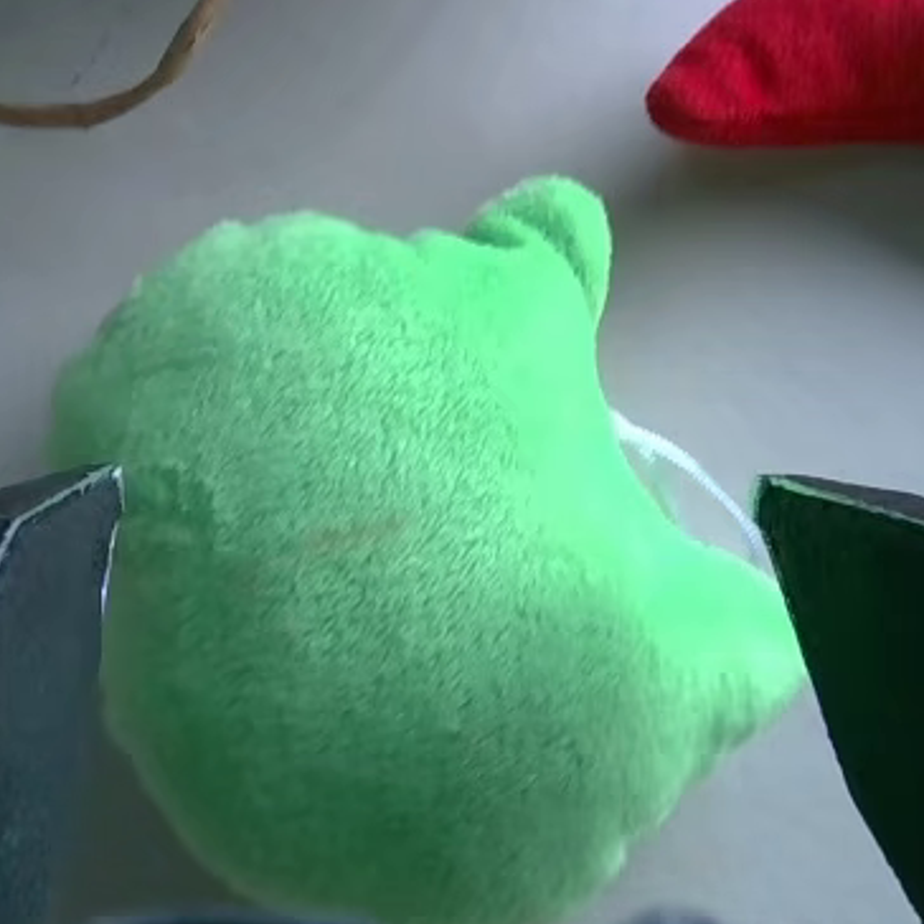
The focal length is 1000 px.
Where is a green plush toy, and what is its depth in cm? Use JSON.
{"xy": [402, 643], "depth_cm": 10.7}
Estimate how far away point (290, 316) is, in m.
0.13
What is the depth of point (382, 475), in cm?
11.6
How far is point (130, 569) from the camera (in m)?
0.11
